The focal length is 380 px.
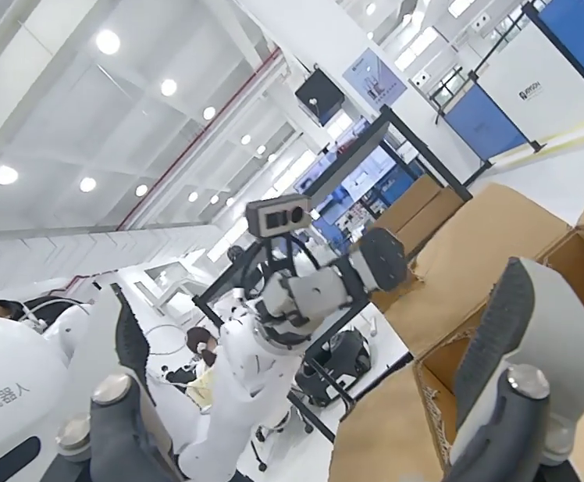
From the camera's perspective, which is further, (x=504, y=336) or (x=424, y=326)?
(x=424, y=326)

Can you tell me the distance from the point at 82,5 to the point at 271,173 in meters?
3.317

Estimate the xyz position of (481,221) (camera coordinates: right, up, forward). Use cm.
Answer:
(24.0, 2.0, 46.3)

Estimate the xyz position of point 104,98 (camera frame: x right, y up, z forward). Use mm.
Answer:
(-2070, 1524, 4297)

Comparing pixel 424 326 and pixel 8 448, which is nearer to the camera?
pixel 8 448

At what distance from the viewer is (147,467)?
6.6 cm

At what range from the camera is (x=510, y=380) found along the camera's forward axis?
0.071m

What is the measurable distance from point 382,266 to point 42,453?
1.179 ft

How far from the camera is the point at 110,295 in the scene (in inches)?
4.42

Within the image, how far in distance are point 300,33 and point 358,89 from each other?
32.82 inches

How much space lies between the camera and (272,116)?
19.419ft

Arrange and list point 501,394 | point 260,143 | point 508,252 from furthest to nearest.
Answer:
point 260,143
point 508,252
point 501,394

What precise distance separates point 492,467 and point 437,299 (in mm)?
419

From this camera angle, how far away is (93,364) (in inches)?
3.66

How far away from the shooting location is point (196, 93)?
518.0 cm

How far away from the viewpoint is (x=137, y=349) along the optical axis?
103 mm

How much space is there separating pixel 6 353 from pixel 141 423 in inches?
16.29

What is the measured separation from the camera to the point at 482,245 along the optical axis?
447mm

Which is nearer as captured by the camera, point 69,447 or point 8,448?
point 69,447

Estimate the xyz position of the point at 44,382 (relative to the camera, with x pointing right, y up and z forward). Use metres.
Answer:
(-0.249, -0.144, 0.396)

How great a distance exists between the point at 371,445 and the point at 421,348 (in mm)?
133

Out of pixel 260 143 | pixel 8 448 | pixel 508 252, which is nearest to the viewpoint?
pixel 8 448

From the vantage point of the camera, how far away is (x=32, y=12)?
3.349 m
